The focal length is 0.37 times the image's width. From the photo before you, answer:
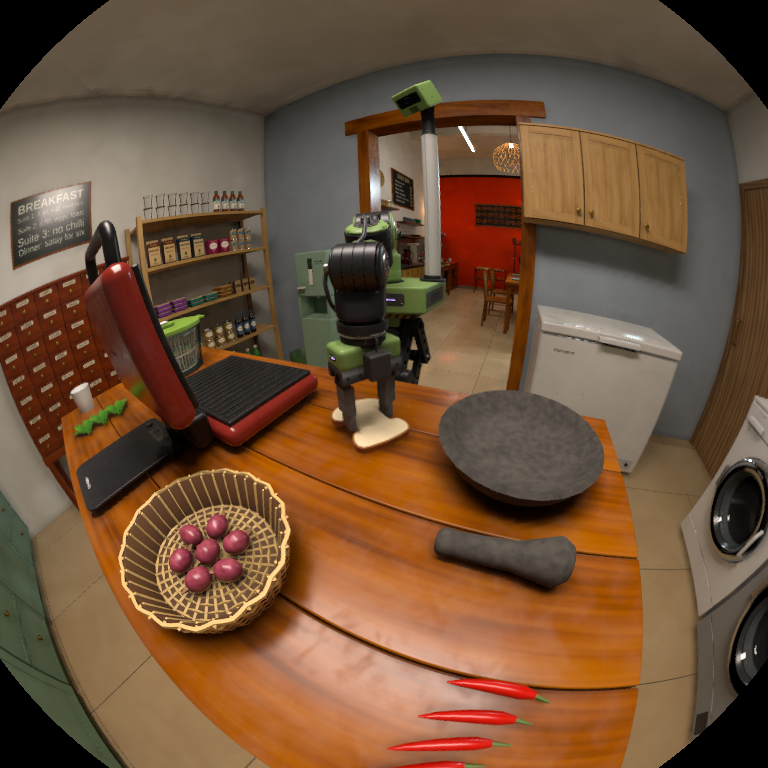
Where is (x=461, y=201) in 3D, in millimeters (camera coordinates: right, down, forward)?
(2220, -5229, 6788)

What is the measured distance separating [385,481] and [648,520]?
1695 mm

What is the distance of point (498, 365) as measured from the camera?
2.830 metres

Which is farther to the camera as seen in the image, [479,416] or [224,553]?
[479,416]

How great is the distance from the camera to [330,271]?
1.065ft

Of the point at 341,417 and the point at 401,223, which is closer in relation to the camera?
the point at 341,417

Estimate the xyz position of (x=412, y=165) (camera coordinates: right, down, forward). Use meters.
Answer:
(0.632, -4.847, 4.996)

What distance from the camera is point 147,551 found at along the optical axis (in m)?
0.203

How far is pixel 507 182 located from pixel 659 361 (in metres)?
7.660

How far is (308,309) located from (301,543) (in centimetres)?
217.3

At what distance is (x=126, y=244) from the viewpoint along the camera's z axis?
1210 mm

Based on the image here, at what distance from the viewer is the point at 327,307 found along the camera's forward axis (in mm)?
2034

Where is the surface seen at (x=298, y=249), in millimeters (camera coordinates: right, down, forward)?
(-785, -1235, 2334)

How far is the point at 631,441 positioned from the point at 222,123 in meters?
3.912

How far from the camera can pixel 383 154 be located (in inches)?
153.54

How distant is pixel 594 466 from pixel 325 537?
12.91 inches

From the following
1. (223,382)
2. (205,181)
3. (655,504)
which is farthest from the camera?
(205,181)

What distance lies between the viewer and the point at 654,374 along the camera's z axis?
3.270 feet

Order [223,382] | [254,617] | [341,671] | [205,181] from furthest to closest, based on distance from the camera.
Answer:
[205,181] → [223,382] → [254,617] → [341,671]

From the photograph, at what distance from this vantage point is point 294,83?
1318 mm

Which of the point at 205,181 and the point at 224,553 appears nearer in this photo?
the point at 224,553

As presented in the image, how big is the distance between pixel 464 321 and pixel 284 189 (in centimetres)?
333.0

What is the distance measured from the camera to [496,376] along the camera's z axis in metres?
2.598
